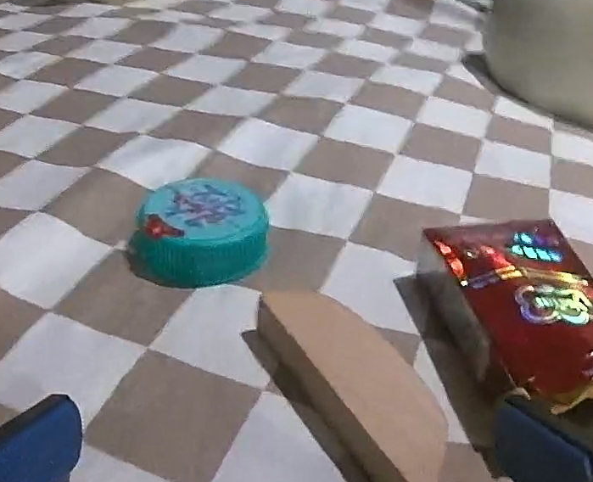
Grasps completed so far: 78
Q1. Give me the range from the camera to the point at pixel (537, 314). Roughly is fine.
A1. about 18 cm

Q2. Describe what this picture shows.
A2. A teal cap, a flat tan block and a shiny red package lie on a checkered cloth, with blue gripper tips at the lower corners and part of a pale rounded object at the upper right.

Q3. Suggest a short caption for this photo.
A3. Small objects on a checkered cloth

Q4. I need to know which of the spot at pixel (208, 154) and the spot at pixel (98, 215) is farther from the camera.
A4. the spot at pixel (208, 154)

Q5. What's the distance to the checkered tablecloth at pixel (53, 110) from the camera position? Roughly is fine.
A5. about 32 cm

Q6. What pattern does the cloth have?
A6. The cloth has a checkered pattern of brown and white squares.

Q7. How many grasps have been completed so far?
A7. 78 grasps

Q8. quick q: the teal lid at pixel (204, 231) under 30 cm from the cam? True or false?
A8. true

